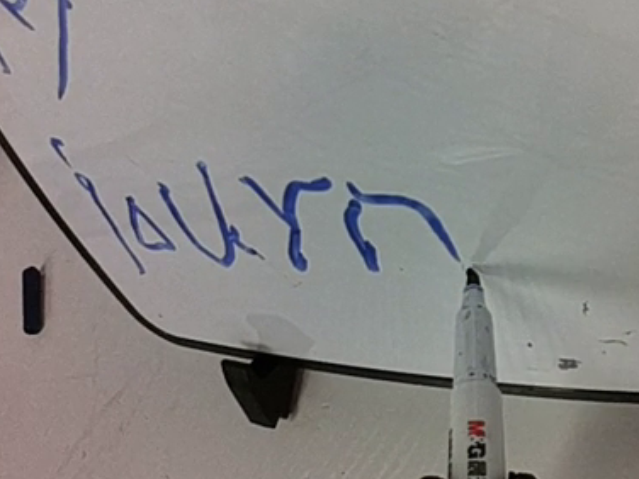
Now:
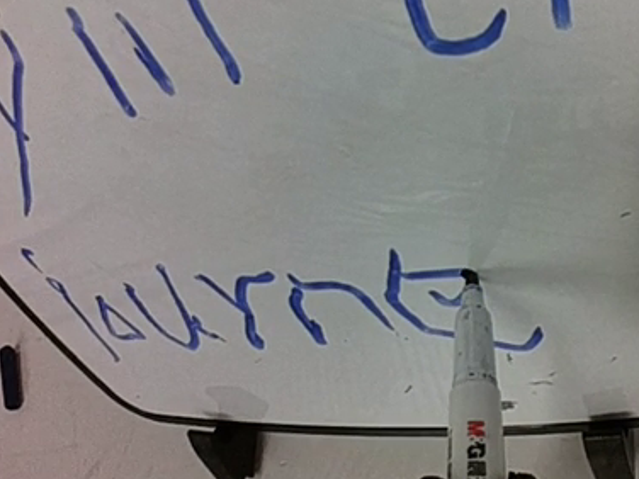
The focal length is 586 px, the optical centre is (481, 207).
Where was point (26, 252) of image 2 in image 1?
[56, 142]
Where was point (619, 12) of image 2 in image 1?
out of view
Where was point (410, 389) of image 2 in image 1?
hidden
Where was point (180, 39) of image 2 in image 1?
out of view
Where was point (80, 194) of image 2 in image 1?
[121, 74]
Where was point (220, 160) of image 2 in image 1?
[287, 35]
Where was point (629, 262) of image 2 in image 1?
out of view
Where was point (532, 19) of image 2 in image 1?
out of view
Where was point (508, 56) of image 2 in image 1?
out of view
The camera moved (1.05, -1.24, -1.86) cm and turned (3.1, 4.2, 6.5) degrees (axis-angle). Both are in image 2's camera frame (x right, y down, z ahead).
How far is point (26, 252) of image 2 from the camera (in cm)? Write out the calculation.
Match in image 1: (56, 142)
Lens distortion: too large to triangulate
Depth: about 16.7 cm
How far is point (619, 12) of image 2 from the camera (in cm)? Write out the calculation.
Match in image 1: out of view, so can't triangulate
Depth: about 9.3 cm
